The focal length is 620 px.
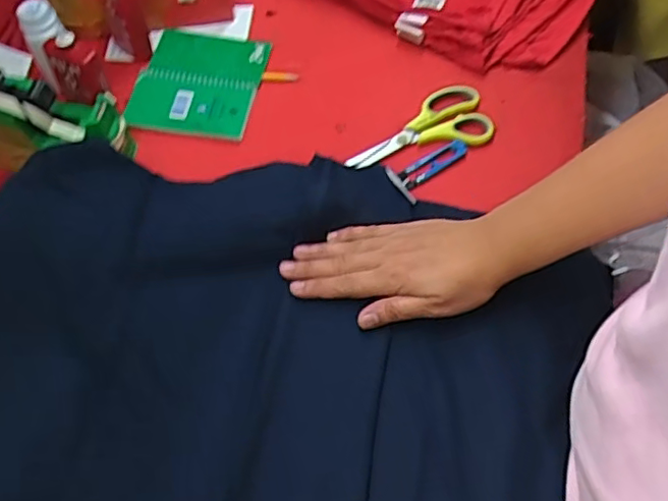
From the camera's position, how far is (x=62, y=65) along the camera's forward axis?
0.592 metres

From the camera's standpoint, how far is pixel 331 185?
1.937 feet

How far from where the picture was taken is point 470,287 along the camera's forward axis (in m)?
0.514

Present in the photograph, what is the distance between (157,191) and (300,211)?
139mm

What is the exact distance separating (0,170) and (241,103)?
0.867 ft

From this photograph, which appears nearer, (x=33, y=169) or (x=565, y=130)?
(x=33, y=169)

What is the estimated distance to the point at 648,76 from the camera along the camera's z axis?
1.032 m

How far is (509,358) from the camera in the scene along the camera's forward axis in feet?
1.781

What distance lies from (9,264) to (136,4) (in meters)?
0.315

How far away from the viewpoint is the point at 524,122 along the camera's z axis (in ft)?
2.258

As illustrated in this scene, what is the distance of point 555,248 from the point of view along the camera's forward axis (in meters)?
0.494

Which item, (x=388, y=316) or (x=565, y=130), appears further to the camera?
(x=565, y=130)

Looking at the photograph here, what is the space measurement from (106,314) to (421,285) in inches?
10.50

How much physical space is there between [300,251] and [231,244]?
0.208 ft

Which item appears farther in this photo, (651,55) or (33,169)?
(651,55)

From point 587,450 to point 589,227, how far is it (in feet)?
0.577

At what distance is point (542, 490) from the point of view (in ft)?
1.578

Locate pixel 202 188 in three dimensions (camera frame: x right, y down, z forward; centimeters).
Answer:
(-13.2, -6.2, 61.1)

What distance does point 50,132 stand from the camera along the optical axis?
1.924 feet

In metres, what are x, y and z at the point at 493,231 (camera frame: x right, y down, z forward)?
(0.130, -0.015, 0.511)

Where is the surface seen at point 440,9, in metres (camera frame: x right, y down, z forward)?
(0.127, -0.290, 0.749)

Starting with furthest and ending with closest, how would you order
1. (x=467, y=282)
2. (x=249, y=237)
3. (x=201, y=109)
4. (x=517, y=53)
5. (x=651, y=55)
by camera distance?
1. (x=651, y=55)
2. (x=517, y=53)
3. (x=201, y=109)
4. (x=249, y=237)
5. (x=467, y=282)

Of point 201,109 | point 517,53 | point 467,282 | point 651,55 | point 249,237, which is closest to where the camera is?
point 467,282
